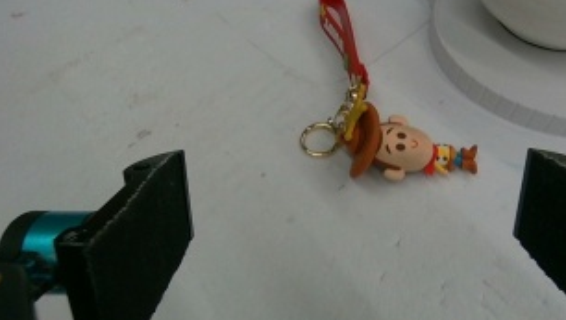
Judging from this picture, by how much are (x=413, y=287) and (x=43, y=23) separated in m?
0.338

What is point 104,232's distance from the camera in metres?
0.068

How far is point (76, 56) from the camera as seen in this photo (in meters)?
0.304

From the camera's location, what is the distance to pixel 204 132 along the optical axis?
0.817 ft

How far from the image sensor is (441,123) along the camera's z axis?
23.4 centimetres

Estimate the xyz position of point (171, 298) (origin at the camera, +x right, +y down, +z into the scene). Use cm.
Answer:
(-5.2, 6.5, 19.4)

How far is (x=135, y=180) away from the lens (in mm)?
84

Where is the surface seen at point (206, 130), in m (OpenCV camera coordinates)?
(-0.046, -0.018, 0.249)

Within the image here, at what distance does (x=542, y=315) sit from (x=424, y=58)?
0.169m

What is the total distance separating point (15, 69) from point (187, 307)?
231 millimetres

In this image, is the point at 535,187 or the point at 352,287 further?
the point at 352,287

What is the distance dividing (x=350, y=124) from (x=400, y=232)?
60mm

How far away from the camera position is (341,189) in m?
0.216

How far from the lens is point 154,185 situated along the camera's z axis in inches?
3.36

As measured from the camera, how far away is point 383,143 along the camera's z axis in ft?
0.664

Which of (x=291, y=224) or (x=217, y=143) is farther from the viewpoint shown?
(x=217, y=143)

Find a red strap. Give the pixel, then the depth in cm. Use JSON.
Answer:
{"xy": [339, 28], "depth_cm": 26.6}
